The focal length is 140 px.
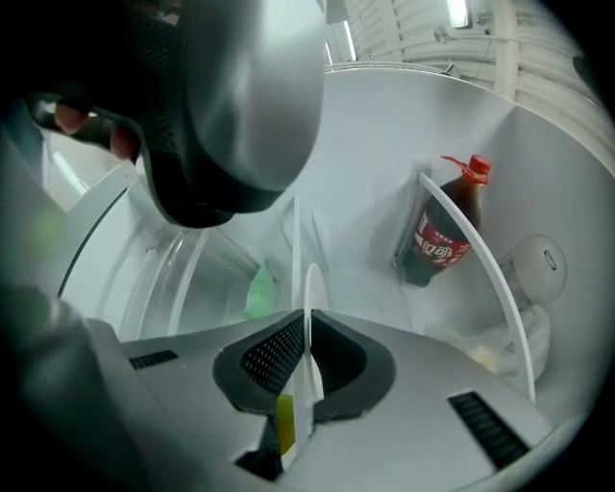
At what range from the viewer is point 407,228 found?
0.274 metres

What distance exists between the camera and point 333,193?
22.0 cm

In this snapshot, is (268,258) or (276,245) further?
(268,258)

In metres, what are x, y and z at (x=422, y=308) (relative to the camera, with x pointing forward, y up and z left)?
(0.304, -0.170, -0.294)

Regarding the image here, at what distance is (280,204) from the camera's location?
0.231 meters

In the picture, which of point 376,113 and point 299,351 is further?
point 376,113

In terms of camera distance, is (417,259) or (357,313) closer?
(417,259)

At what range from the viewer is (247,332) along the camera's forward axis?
6.7cm

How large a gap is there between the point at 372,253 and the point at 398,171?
22.5cm

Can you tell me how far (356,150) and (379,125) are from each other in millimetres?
43

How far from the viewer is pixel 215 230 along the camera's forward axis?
0.844 feet

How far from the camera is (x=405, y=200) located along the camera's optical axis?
0.751ft

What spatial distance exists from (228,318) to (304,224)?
1.244 feet

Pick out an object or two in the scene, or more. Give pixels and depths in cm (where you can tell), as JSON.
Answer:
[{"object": "plate", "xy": [313, 298]}, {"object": "cola bottle", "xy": [444, 230], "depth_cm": 17.0}]

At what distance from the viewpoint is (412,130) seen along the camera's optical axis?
138 millimetres

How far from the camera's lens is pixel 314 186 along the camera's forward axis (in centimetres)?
20.9

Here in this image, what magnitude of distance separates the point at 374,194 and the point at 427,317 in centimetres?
33.8

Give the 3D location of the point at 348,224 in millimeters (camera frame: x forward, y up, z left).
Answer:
(277, 38, -77)
